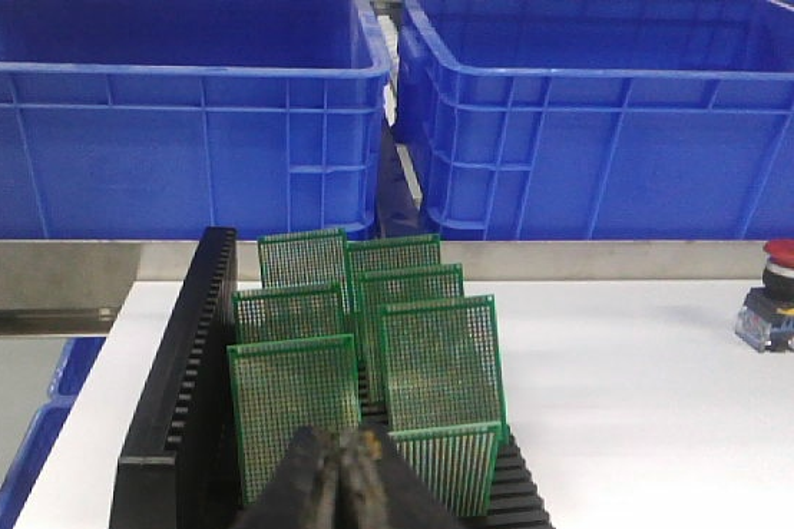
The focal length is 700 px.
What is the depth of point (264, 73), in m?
0.501
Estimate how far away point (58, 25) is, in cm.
74.1
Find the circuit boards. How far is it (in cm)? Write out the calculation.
Location: (294, 409)
Endpoints: (236, 424), (360, 412)
Apparent size = sqrt((360 - 236)^2 + (424 - 412)^2) = 125 px
Real size: about 5.8 cm
Depth = focal length * real size / apparent size = 700 * 5.8 / 125 = 32.5 cm
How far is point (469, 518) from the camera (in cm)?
31.5
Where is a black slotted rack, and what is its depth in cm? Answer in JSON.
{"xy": [171, 416], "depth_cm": 26.8}
